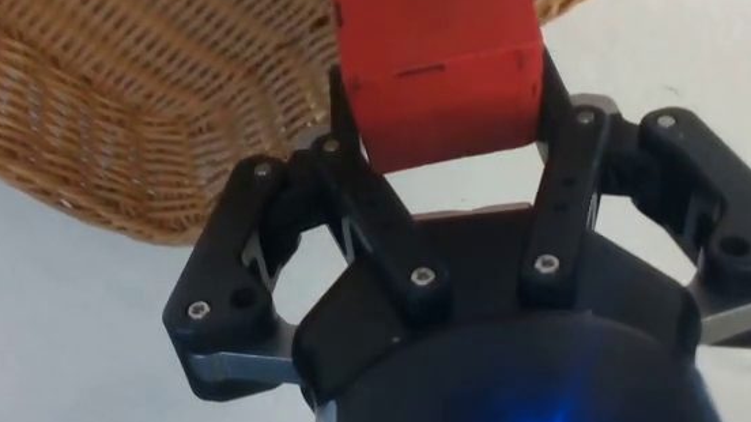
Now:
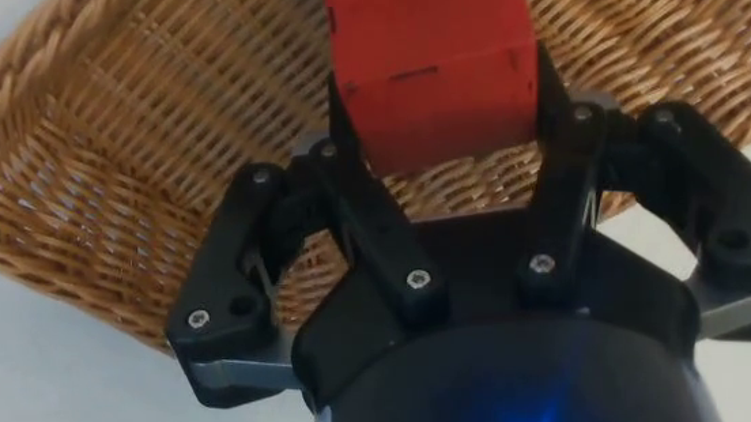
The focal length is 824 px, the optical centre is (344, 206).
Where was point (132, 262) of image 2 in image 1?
[24, 123]
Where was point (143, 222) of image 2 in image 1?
[33, 86]
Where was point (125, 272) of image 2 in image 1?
[18, 133]
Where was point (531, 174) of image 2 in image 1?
hidden
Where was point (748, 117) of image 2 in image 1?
out of view
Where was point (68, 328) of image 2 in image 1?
out of view
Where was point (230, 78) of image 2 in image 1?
out of view
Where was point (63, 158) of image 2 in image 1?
out of view
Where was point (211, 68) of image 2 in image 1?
out of view
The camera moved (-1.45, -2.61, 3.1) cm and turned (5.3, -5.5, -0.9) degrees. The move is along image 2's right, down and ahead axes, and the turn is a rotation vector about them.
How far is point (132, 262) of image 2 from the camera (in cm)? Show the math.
Same point in image 1: (24, 123)
Lens distortion: small
With the camera's turn undone = (24, 123) rotated by (-5.3, 5.5, 0.9) degrees = (114, 197)
Disparity in y = 197 − 262 = -65 px
Pixels from centre = 197 − 206 = -9 px
Depth = (focal length × move down − pixels from centre × move ahead) / disparity = (824 × (-2.61) − (-9) × 3.1) / (-65) = (-2150.64 − (-27.9)) / (-65) = -2122.74 / (-65) = 32.7 cm
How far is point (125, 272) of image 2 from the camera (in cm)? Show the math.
Same point in image 1: (18, 133)
Lens distortion: small
With the camera's turn undone = (18, 133) rotated by (-5.3, 5.5, 0.9) degrees = (108, 206)
Disparity in y = 206 − 272 = -66 px
Pixels from centre = 206 − 206 = 0 px
Depth = (focal length × move down − pixels from centre × move ahead) / disparity = (824 × (-2.61) − 0 × 3.1) / (-66) = (-2150.64 − 0) / (-66) = -2150.64 / (-66) = 32.6 cm
